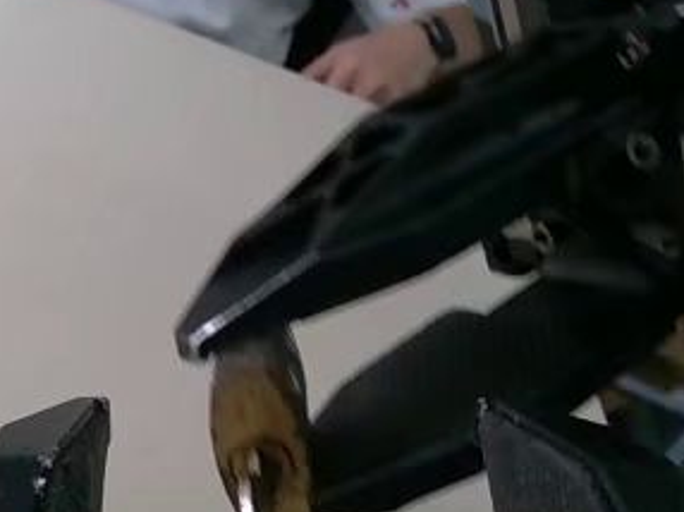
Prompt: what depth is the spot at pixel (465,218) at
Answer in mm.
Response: about 118 millimetres

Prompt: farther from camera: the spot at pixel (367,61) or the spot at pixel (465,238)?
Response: the spot at pixel (367,61)

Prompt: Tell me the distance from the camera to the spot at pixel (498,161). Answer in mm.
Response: about 123 millimetres

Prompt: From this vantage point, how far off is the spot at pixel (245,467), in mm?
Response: about 107 millimetres

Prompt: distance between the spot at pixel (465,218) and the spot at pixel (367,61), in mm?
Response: about 766 millimetres

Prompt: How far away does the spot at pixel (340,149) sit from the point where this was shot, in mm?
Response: about 121 millimetres

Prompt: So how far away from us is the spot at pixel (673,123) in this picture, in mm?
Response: about 136 millimetres

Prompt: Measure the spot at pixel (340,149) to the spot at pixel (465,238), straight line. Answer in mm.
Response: about 19 millimetres

